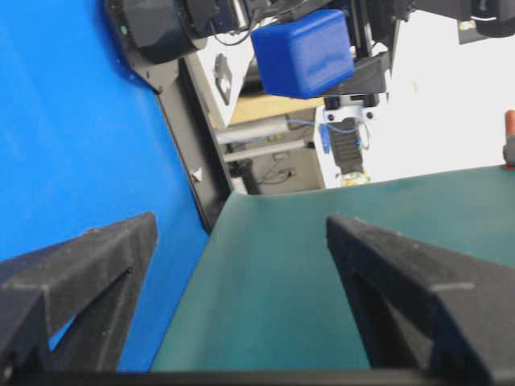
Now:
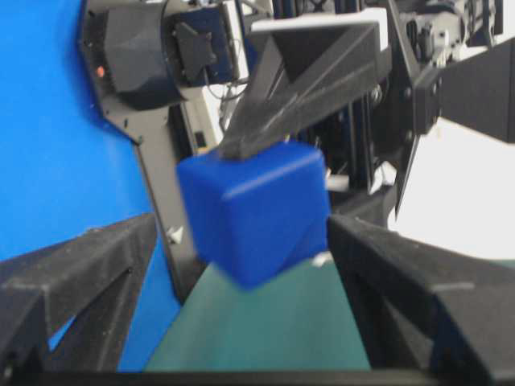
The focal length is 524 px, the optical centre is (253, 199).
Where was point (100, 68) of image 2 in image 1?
[123, 27]
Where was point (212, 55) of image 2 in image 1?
[216, 7]
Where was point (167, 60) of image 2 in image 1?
[179, 14]
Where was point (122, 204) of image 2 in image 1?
[152, 145]
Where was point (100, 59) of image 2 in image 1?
[122, 19]
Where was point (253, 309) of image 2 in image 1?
[272, 230]
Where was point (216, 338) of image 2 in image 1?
[244, 256]
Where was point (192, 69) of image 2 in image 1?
[199, 23]
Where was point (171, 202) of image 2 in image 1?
[189, 146]
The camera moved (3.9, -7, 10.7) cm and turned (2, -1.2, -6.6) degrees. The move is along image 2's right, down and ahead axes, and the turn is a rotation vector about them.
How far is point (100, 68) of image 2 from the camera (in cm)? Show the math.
Same point in image 1: (123, 27)
Lens distortion: small
With the camera's turn undone = (123, 27) rotated by (-2, 1.2, 6.6) degrees = (155, 35)
Disparity in x = 155 - 100 = 55 px
Pixels from centre = 155 - 253 = -98 px
Depth = (focal length * move right - pixels from centre * move ahead) / disparity = (524 * 3.9 - (-98) * 10.7) / 55 = (2043.6 - (-1048.6)) / 55 = 3092.2 / 55 = 56.2 cm
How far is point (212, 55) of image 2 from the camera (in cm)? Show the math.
Same point in image 1: (216, 7)
Lens distortion: small
With the camera's turn undone = (216, 7) rotated by (-2, 1.2, 6.6) degrees = (248, 25)
Disparity in x = 248 - 212 = 36 px
Pixels from centre = 248 - 253 = -5 px
Depth = (focal length * move right - pixels from centre * move ahead) / disparity = (524 * 3.9 - (-5) * 10.7) / 36 = (2043.6 - (-53.5)) / 36 = 2097.1 / 36 = 58.3 cm
